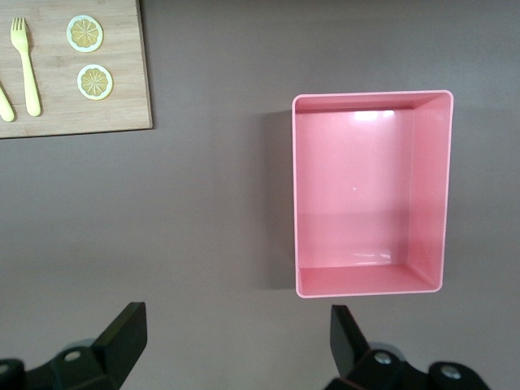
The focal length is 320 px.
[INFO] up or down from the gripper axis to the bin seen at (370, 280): Down.
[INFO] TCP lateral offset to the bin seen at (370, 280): 20.5 centimeters right.
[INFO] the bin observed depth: 55.2 centimeters.
